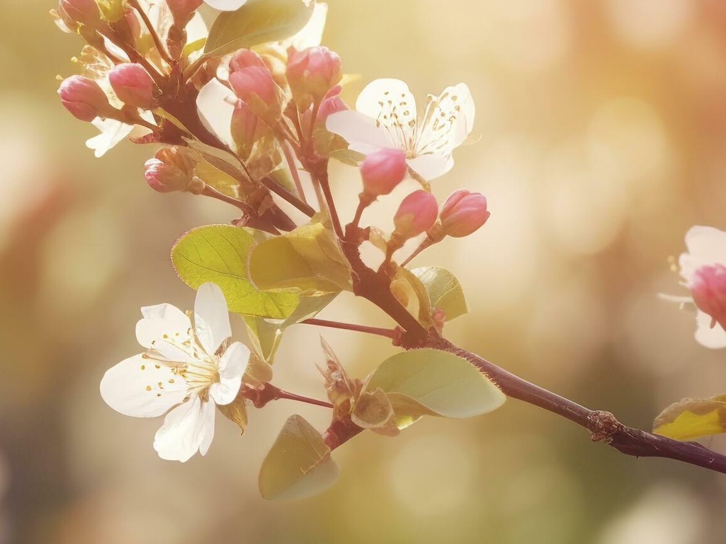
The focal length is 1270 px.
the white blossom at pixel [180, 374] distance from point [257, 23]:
6.7 centimetres
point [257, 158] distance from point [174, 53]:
2.4 centimetres
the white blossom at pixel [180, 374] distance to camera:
22.9 centimetres
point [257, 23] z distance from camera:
20.5 centimetres
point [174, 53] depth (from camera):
21.2 centimetres
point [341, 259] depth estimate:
19.4 centimetres
